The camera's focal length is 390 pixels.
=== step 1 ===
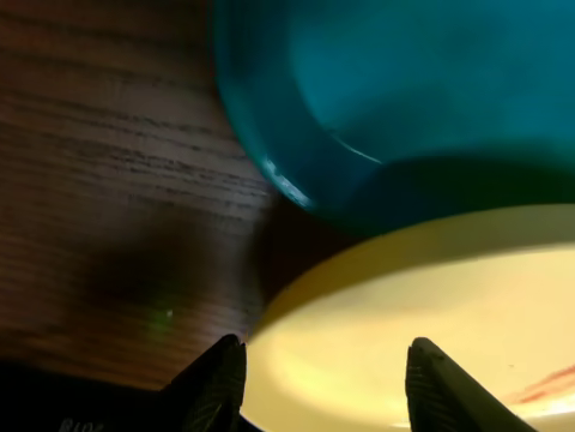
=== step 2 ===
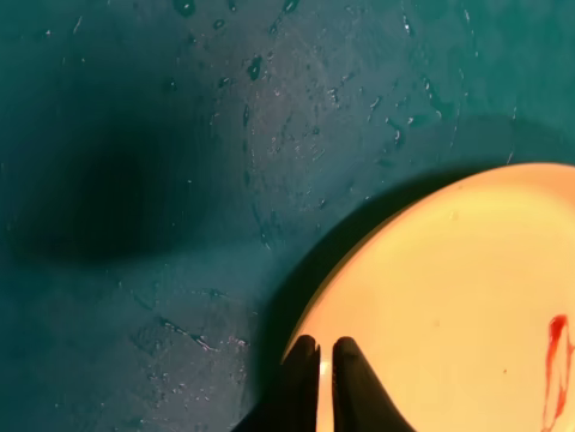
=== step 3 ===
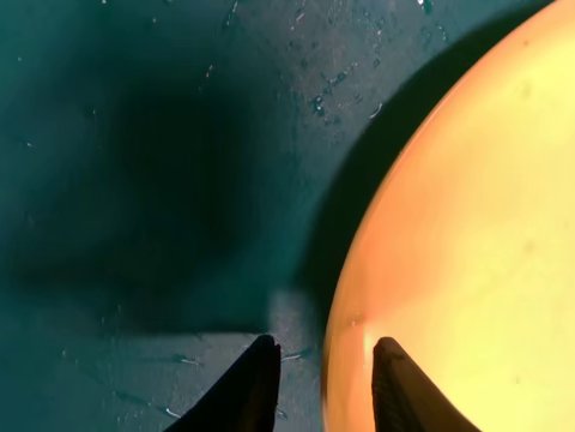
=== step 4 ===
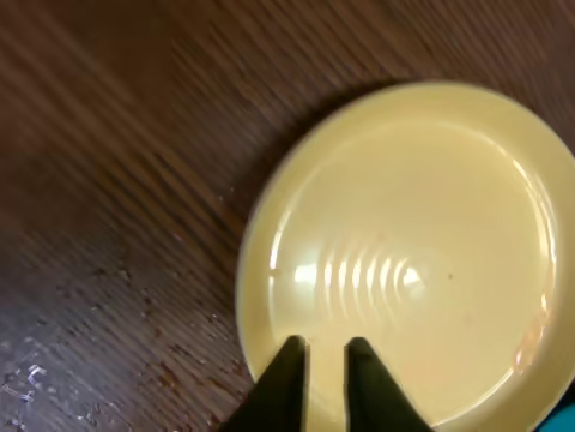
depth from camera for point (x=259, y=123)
18.1 cm

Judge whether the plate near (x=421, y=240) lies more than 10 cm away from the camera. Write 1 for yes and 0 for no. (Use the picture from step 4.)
1

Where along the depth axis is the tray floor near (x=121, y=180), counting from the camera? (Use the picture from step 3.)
9.2 cm

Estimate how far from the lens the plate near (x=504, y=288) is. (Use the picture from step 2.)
14.8 cm

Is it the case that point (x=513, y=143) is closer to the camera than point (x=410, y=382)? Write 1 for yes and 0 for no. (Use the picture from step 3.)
0

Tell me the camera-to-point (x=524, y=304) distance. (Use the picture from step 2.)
15.2 cm

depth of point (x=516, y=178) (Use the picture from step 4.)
19.3 cm

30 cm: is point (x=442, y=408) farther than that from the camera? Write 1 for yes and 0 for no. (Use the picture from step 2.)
0

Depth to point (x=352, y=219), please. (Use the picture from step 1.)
11.6 cm

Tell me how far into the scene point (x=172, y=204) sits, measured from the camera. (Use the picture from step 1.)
12.4 cm

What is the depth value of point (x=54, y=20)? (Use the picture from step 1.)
9.4 cm

